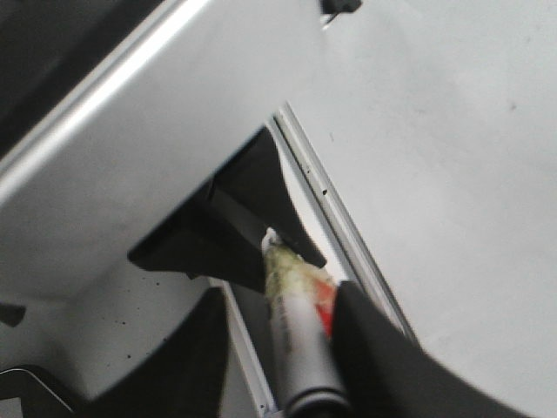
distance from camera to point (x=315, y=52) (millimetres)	65
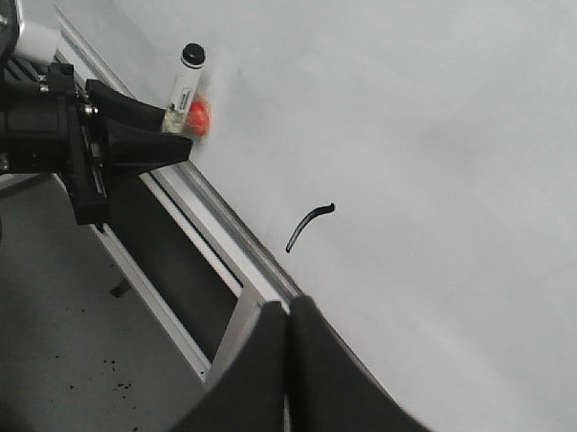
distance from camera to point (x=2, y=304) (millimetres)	1117
